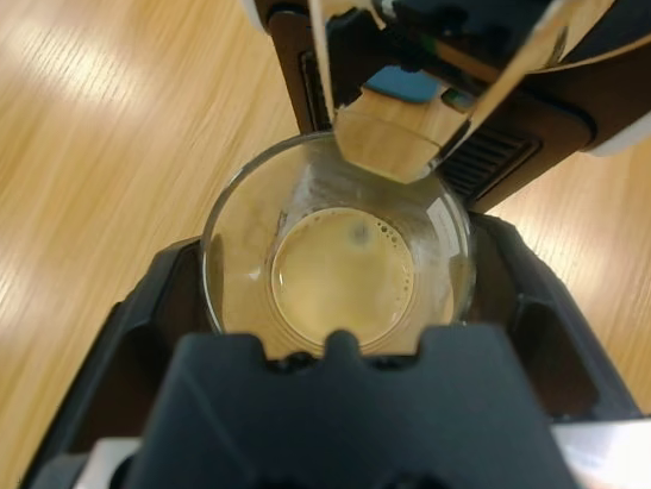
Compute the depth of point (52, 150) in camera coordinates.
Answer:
221 mm
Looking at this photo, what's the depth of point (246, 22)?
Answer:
231 mm
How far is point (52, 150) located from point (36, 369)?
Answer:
130 mm
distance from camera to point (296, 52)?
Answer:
96 mm
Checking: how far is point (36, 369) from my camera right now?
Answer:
198 mm
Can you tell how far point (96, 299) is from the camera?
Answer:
203 mm
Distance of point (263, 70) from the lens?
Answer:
224 mm
